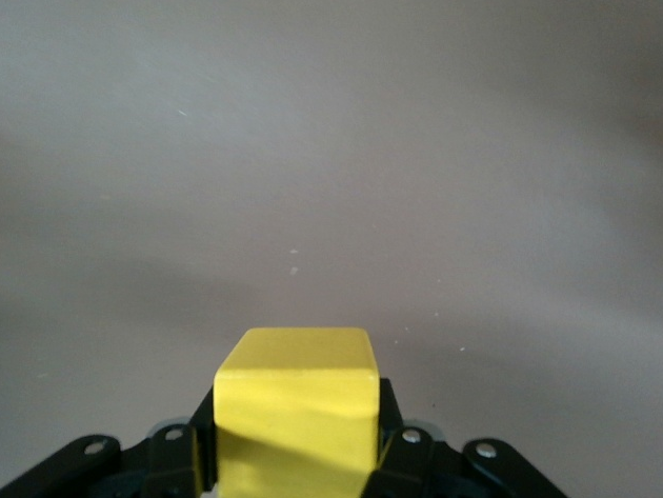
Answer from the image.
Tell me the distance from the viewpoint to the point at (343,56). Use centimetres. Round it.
31 cm.

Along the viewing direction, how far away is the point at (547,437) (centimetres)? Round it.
32 cm.

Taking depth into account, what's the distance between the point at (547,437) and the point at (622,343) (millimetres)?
94 mm.

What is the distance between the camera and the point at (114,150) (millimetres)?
331 mm.

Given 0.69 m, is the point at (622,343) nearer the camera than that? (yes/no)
Yes.

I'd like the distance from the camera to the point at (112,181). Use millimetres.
334 mm.

